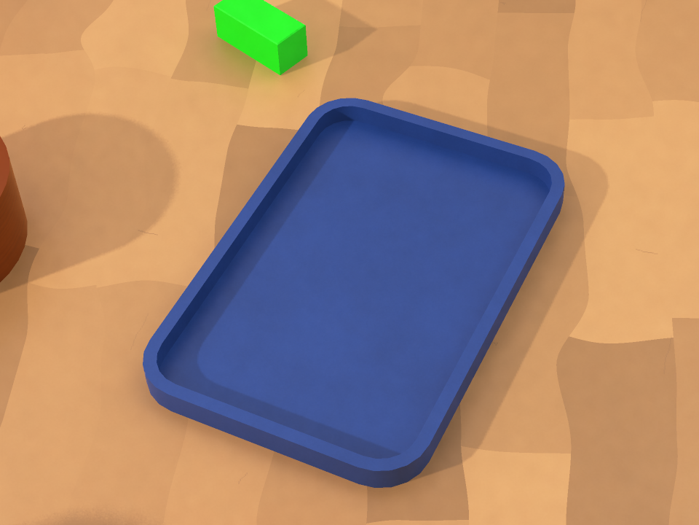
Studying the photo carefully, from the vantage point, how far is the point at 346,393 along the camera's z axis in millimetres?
737

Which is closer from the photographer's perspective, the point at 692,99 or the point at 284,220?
the point at 284,220

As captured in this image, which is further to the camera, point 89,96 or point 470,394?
point 89,96

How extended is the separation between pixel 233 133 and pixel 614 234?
22.3 centimetres

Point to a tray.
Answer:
[357,291]

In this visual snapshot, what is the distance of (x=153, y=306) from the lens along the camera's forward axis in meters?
0.781

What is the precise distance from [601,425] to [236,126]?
281mm

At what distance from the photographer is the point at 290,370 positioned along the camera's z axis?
74.7 cm

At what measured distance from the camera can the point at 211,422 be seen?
2.385 ft

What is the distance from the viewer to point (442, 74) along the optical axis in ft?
2.922

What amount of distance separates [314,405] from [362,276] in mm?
84

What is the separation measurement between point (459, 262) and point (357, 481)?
0.468 ft

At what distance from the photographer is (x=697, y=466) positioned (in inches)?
27.80

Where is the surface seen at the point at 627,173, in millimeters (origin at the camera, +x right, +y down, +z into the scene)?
(152, -49, 832)

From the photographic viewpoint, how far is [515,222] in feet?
2.647

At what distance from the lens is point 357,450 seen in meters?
0.715

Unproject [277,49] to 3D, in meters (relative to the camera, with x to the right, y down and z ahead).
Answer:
(-0.042, -0.123, 0.878)

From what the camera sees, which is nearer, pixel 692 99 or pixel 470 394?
pixel 470 394
